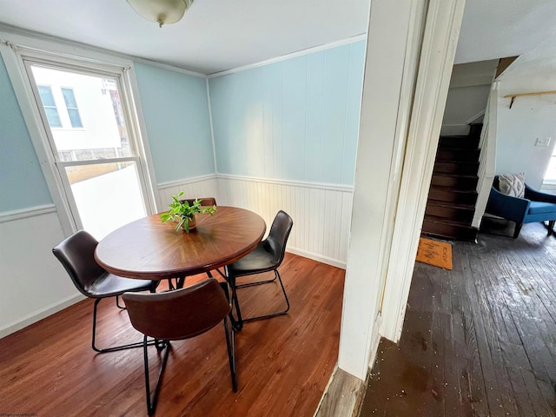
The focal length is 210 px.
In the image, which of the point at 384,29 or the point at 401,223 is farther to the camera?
the point at 401,223

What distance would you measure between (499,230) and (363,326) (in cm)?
363

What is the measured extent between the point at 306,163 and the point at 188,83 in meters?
1.82

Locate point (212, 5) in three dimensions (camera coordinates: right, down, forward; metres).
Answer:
(-0.42, -1.29, 1.36)

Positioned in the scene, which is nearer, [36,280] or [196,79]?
[36,280]

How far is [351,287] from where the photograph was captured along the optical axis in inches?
44.2

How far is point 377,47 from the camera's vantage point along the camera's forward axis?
79cm

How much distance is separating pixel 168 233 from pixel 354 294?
132 centimetres

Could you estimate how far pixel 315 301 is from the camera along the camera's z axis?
1.95 meters

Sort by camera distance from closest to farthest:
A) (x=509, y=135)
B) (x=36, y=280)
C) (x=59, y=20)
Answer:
(x=59, y=20), (x=36, y=280), (x=509, y=135)

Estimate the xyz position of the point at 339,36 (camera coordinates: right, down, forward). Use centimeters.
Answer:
(52, -147, 183)

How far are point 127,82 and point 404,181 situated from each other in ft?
8.95

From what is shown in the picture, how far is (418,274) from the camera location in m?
2.25

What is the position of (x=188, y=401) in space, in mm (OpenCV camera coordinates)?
(-509, 1094, 1209)

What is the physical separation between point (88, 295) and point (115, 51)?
2.19 meters

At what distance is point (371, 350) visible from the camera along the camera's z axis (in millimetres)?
1374

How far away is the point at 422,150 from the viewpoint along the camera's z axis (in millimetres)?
1124

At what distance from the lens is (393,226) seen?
129 centimetres

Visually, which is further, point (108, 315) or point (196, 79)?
point (196, 79)

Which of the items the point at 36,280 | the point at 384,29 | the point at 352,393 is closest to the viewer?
the point at 384,29

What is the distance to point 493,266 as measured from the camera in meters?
2.37

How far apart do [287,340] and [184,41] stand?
259 centimetres

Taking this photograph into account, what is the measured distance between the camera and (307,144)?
2.33 metres
